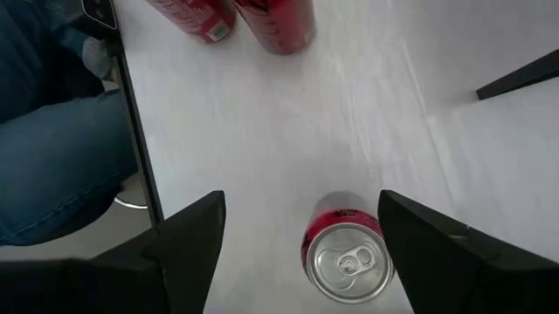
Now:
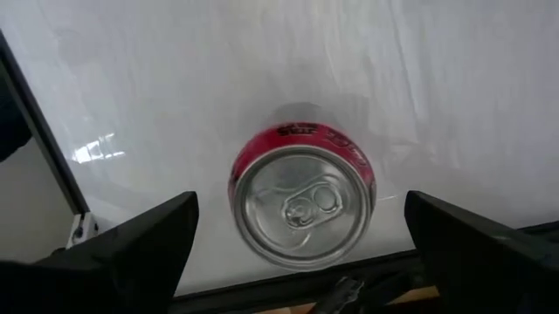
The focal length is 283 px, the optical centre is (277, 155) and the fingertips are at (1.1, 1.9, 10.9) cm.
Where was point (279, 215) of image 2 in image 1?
[335, 266]
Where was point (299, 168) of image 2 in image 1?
[348, 236]
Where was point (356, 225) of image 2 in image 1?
[384, 276]
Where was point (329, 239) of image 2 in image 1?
[367, 285]
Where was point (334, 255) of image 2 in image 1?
[370, 297]
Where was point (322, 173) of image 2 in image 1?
[362, 240]
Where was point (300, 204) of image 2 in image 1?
[348, 259]
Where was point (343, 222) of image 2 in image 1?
[376, 273]
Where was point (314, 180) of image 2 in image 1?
[357, 245]
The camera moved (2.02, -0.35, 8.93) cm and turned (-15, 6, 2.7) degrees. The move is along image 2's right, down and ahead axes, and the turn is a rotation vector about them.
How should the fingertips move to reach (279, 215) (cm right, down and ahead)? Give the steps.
In image 1: (335, 266)
Lens distortion: small
With the camera's turn undone = (335, 266) rotated by (15, -6, -2.7) degrees = (305, 184)
Parallax in y = 184 - 215 = -31 px
Pixels from centre = 184 - 155 = 29 px
Depth = (focal length * move down - pixels from centre * move ahead) / parallax = (283 * (-0.35) - 29 * 8.93) / (-31) = (-99.05 - 258.97) / (-31) = -358.02 / (-31) = 11.5 cm
Right of the camera = (x - centre x) * depth / focal length = (279 - 277) * 11.5 / 283 = 0.1 cm
Down from the camera = (y - centre y) * depth / focal length = (215 - 155) * 11.5 / 283 = 2.4 cm
Offset = (right, down, depth) - fingertips = (0.1, 2.4, 11.5) - (1.1, 1.9, 10.9) = (-1.0, 0.5, 0.6) cm
Would closing now pinch that exact spot? yes
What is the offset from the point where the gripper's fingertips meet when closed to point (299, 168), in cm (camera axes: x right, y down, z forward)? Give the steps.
In image 1: (348, 236)
Lens distortion: small
With the camera's turn undone = (348, 236) rotated by (15, -6, -2.7) degrees = (317, 156)
Parallax in x = 317 - 299 = 18 px
Pixels from centre = 317 - 277 = 40 px
Depth = (focal length * move right - pixels from centre * move ahead) / parallax = (283 * 2.02 - 40 * 8.93) / 18 = (571.66 - 357.2) / 18 = 214.46 / 18 = 11.9 cm
Right of the camera = (x - centre x) * depth / focal length = (299 - 277) * 11.9 / 283 = 0.9 cm
Down from the camera = (y - centre y) * depth / focal length = (168 - 155) * 11.9 / 283 = 0.5 cm
Offset = (right, down, depth) - fingertips = (0.9, 0.5, 11.9) - (1.1, 1.9, 10.9) = (-0.2, -1.4, 1.0) cm
Would closing now pinch that exact spot? maybe
